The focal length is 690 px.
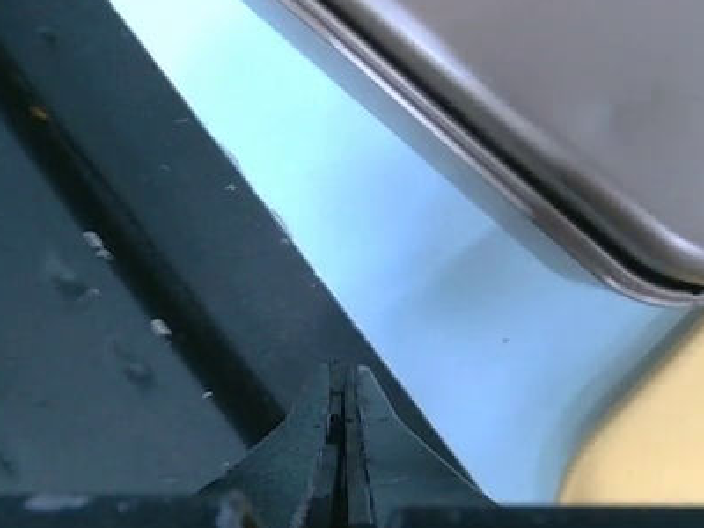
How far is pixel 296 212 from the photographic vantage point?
178mm

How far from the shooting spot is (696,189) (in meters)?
0.101

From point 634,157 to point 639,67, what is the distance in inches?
0.52

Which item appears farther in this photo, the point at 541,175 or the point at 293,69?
the point at 293,69

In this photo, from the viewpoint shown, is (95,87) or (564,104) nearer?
(564,104)

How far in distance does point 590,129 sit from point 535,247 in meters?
0.072

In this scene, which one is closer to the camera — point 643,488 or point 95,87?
point 643,488

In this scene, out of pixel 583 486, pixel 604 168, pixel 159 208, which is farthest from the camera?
pixel 159 208

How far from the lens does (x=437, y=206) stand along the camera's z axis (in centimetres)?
17.5

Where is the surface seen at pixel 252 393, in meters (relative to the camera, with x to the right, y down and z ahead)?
(-0.027, 0.035, 0.183)

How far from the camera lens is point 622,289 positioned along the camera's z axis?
122 millimetres

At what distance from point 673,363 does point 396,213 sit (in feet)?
0.252

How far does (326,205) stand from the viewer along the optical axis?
0.178m

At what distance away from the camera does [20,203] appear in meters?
0.183

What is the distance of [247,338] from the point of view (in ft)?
0.605

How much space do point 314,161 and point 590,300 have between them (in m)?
0.078

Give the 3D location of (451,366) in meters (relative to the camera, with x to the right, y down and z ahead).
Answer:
(0.025, 0.026, 0.175)

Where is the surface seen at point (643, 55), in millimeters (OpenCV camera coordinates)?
(43, -30, 102)

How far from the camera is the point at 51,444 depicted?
0.595ft

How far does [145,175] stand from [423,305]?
83mm

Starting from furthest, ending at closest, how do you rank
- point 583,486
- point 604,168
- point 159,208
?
point 159,208
point 583,486
point 604,168

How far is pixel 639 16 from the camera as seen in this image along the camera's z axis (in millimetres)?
102
